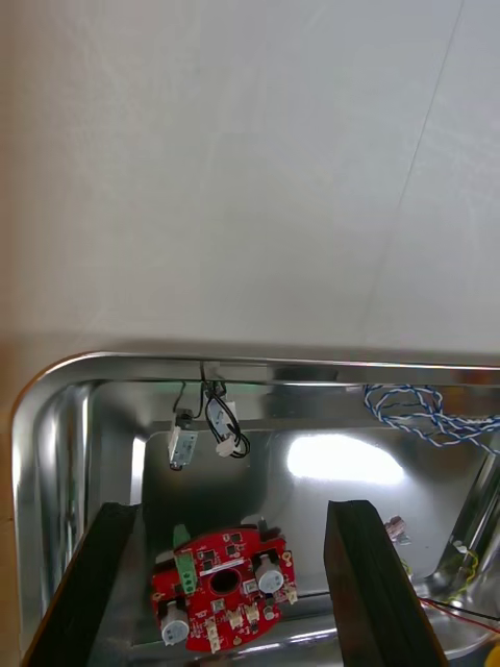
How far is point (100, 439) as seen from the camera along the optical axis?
210 millimetres

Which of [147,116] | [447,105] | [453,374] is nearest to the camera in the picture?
[147,116]

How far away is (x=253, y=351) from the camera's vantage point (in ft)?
0.700

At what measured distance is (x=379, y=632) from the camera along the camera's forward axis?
0.225 feet

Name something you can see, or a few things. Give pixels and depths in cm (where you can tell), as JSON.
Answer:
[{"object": "black cable", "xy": [234, 421]}, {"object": "circuit board", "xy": [221, 586], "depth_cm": 25.9}]

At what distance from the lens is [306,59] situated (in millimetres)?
169

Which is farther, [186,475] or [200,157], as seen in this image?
[186,475]

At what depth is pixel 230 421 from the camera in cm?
22.3

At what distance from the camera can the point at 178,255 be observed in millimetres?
187

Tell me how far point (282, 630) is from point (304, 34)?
14.65 inches

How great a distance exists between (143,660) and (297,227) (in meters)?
0.298

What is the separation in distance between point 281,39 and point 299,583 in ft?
1.076

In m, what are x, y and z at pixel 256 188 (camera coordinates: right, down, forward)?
(0.008, -0.061, 0.184)

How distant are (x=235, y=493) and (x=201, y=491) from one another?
0.022 metres

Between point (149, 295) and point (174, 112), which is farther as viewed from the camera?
point (149, 295)

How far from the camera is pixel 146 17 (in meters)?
0.152

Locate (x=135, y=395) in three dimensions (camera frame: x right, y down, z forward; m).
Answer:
(-0.052, 0.036, 0.206)

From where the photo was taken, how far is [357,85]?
17.8cm
